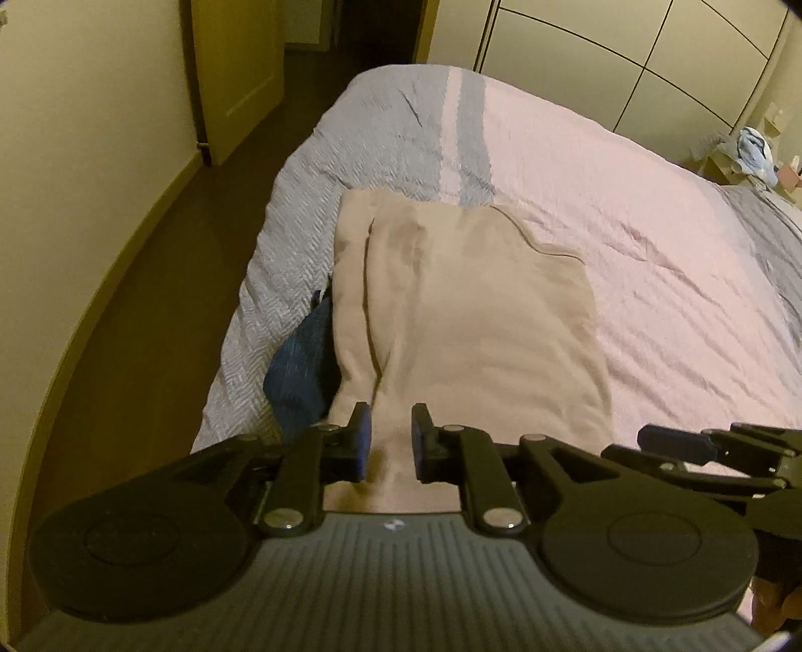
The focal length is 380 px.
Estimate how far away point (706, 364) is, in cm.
53.5
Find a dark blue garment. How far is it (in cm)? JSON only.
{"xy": [301, 366], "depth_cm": 23.6}
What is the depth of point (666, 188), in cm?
84.5
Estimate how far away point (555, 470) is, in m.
0.08
